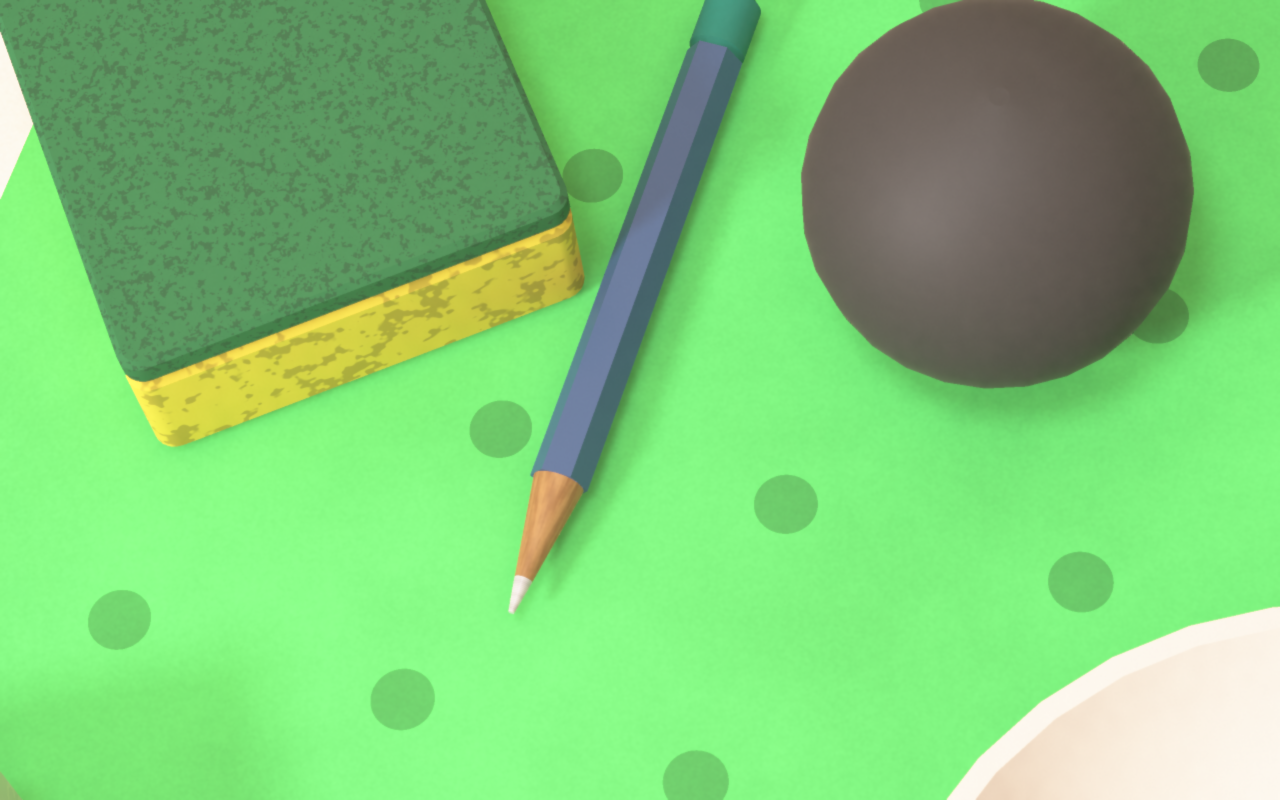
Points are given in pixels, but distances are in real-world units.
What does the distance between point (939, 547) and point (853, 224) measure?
0.06m

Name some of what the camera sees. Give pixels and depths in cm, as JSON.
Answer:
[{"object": "pencil", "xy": [633, 278], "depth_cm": 52.2}]

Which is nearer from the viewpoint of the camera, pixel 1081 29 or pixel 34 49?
pixel 1081 29

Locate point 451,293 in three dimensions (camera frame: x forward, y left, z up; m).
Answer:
(0.513, 0.028, 0.016)

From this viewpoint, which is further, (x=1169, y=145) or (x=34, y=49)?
(x=34, y=49)

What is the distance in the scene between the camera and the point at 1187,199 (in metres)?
0.49

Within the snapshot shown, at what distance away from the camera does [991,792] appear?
1.510 ft

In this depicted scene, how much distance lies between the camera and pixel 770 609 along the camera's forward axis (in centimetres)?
50.7

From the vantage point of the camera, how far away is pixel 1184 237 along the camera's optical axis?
49.2 centimetres

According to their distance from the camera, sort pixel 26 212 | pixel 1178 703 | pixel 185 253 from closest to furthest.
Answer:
pixel 1178 703
pixel 185 253
pixel 26 212

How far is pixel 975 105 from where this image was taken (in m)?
0.47

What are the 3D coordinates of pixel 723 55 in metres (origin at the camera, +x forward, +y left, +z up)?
(0.537, -0.013, 0.054)

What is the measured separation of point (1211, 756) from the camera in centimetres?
47.5

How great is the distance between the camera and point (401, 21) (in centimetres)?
51.9

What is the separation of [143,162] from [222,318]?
0.096 ft

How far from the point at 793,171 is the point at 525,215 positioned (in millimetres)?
54

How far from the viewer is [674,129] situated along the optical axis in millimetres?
532

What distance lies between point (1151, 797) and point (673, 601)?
0.08 meters
